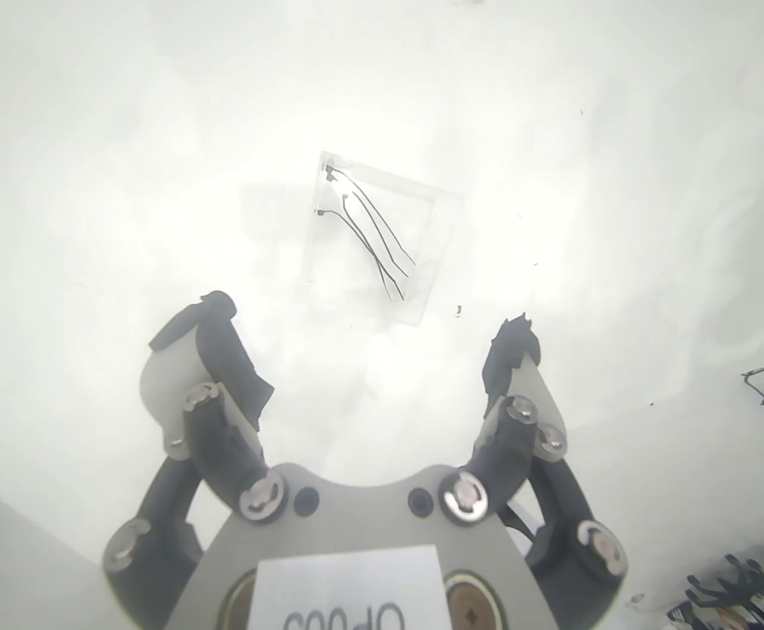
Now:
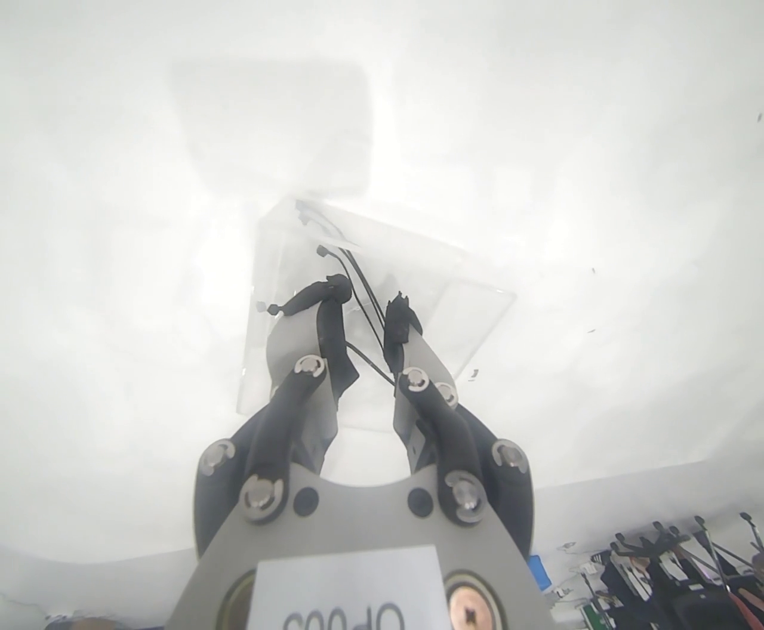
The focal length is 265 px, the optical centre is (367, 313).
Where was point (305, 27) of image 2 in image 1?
[326, 92]
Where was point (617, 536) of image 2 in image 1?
[690, 579]
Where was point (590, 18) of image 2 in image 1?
[470, 72]
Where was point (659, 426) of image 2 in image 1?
[626, 353]
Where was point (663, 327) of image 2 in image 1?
[588, 255]
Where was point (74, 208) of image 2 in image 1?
[194, 201]
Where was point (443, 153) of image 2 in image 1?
[406, 148]
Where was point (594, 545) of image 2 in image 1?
[667, 596]
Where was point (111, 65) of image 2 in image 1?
[228, 120]
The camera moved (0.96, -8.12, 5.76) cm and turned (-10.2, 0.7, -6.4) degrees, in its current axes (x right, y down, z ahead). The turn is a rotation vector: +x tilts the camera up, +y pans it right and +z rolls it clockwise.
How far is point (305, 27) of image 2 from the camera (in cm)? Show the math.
Same point in image 1: (326, 92)
Lens distortion: small
With the camera's turn undone = (326, 92) rotated by (10.2, -0.7, 6.4) degrees = (347, -8)
Parallax in x = 347 − 305 = 42 px
Pixels from centre = 347 − 367 = -20 px
Depth = (focal length × move right − pixels from centre × move ahead) / parallax = (265 × 0.96 − (-20) × 5.76) / 42 = (254.4 − (-115.2)) / 42 = 369.6 / 42 = 8.8 cm
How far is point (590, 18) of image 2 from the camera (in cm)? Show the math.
Same point in image 1: (470, 72)
Lens distortion: small
With the camera's turn undone = (470, 72) rotated by (10.2, -0.7, 6.4) degrees = (522, -13)
Parallax in x = 522 − 590 = -68 px
Pixels from centre = 522 − 367 = 155 px
Depth = (focal length × move right − pixels from centre × move ahead) / parallax = (265 × 0.96 − 155 × 5.76) / (-68) = (254.4 − 892.8) / (-68) = -638.4 / (-68) = 9.4 cm
